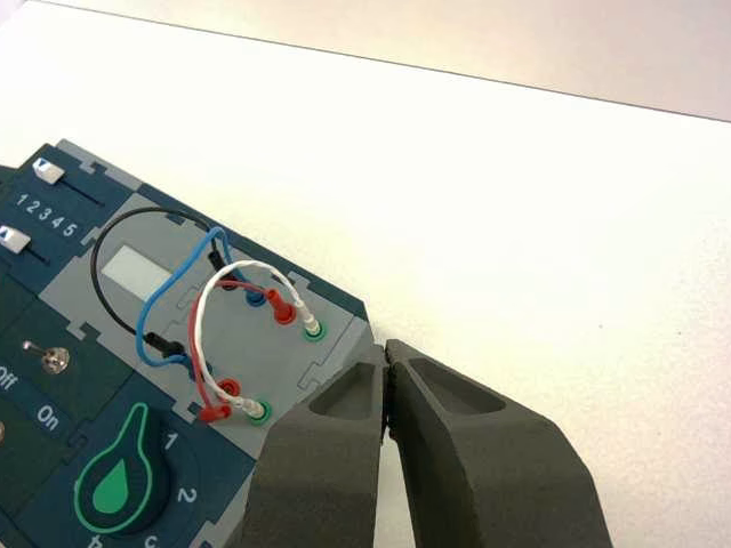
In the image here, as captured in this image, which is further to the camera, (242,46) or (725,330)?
(242,46)

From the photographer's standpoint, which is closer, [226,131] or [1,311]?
[1,311]

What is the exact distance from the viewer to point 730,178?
365 mm

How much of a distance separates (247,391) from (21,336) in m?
0.164

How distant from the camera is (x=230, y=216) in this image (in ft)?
1.368

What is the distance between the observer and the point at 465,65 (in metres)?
0.446

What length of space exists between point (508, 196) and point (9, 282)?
37.4 centimetres

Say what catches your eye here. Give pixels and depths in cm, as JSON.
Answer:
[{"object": "green knob", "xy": [120, 477], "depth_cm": 25.4}]

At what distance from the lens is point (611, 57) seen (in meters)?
0.409

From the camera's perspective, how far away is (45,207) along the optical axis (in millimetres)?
363

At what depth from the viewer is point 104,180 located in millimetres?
369

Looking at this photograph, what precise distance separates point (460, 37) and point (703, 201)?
250 millimetres

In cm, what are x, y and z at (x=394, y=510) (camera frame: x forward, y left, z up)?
(29.8, -1.8, -14.5)

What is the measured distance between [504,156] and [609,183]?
83 mm

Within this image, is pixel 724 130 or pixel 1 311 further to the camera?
pixel 724 130

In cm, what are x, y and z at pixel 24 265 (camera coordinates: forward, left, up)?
(34.2, 24.4, 0.6)

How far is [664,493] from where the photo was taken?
11.07 inches

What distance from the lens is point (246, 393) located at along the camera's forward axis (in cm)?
28.5
